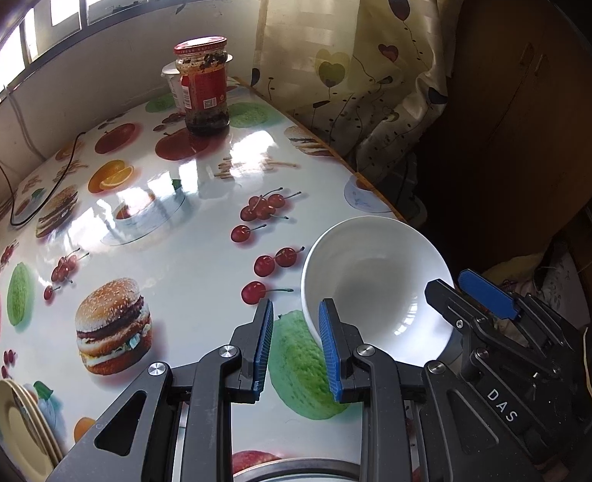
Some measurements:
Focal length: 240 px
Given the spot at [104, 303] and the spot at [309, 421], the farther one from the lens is the spot at [104, 303].
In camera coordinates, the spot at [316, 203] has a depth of 24.0 centimetres.
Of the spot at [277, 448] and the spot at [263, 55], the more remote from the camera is the spot at [263, 55].
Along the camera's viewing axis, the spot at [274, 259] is 20.3 centimetres out.
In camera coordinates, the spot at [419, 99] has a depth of 36.7 centimetres.
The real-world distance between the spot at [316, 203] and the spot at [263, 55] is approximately 34.8 centimetres.
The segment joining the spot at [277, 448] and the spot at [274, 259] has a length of 15.8 centimetres.
